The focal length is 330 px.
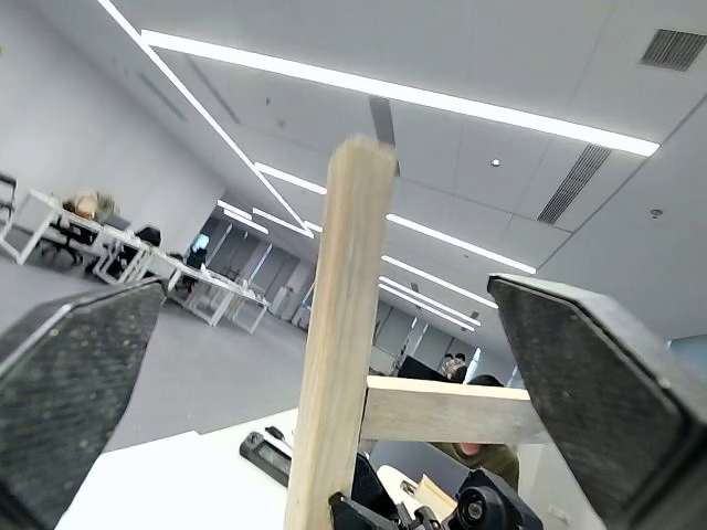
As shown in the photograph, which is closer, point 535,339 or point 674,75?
point 535,339

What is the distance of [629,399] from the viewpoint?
0.058 m

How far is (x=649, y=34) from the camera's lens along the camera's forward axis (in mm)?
1416

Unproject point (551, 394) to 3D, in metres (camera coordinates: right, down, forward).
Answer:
(0.046, 0.027, 0.075)

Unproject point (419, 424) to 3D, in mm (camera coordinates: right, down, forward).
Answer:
(44, 90, 199)

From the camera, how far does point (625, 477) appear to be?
0.198ft

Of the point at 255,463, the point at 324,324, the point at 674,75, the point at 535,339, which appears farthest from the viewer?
the point at 674,75

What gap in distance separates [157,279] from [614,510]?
0.116m

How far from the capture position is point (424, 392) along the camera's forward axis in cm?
19.4

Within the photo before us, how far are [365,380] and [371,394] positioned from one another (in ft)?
0.102

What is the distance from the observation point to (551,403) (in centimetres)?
7.5

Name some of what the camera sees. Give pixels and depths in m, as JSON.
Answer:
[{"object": "leaning leg", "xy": [337, 330], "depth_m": 0.140}]

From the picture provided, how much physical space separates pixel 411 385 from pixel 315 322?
83 mm

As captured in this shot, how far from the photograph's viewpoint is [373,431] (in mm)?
196

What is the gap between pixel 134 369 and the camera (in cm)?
8.5

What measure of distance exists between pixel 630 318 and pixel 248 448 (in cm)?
79.0

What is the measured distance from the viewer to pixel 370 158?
5.13 inches

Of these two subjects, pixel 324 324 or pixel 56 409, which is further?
pixel 324 324
